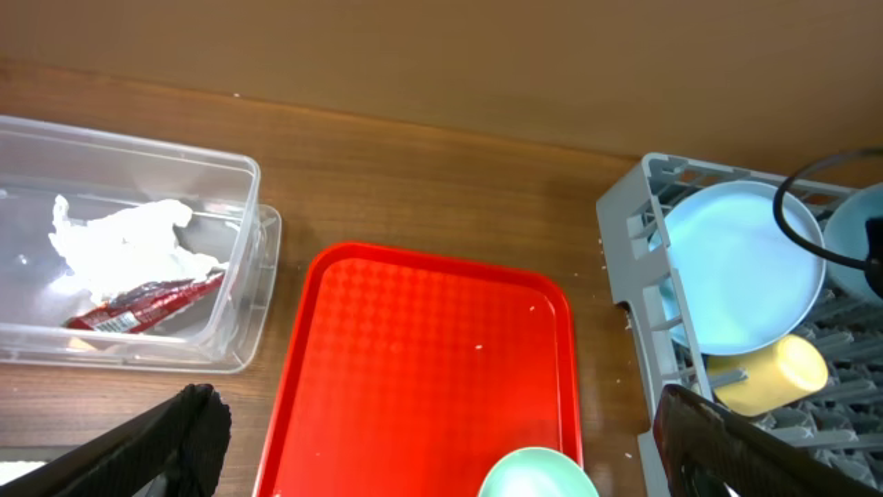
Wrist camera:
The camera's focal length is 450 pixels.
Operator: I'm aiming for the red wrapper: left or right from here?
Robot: From the hand's current position, the red wrapper is to the left.
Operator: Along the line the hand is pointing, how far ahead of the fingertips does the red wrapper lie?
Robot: The approach depth from the fingertips to the red wrapper is about 0.247 meters.
